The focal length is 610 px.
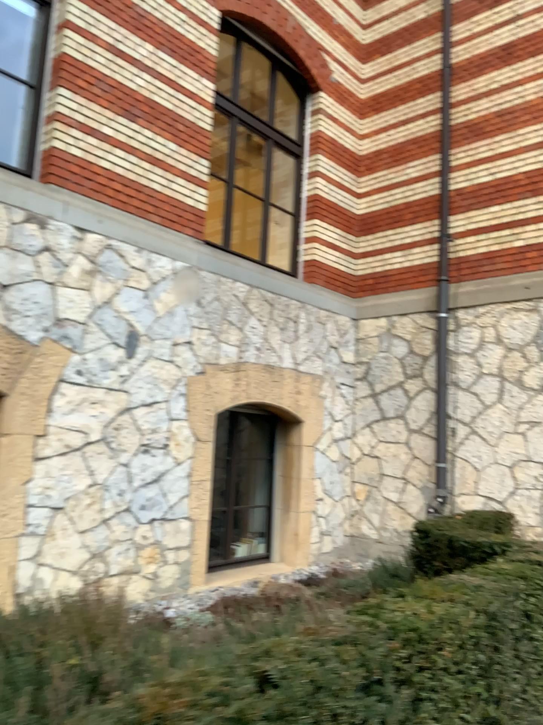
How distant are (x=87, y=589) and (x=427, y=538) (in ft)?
8.14

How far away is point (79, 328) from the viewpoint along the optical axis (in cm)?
458

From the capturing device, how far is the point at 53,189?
15.0 ft

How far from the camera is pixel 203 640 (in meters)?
3.11

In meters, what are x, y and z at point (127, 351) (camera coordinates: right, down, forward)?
(-1.15, -0.03, 4.88)

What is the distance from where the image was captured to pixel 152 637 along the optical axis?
3004 millimetres

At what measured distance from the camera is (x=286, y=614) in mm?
3352

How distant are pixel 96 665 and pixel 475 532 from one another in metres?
2.51

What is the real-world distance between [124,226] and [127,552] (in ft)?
8.57

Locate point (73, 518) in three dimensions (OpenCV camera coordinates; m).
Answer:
(-1.44, 1.20, 4.45)

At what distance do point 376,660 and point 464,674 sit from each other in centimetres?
59

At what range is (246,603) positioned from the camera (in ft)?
13.0

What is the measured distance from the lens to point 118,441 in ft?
15.7

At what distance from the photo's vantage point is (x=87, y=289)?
15.3ft

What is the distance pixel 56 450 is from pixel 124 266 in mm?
1555

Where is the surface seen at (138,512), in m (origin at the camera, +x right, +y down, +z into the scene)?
(-1.06, 1.27, 4.89)

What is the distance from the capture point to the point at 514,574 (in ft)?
8.72

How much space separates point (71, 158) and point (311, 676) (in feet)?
14.0
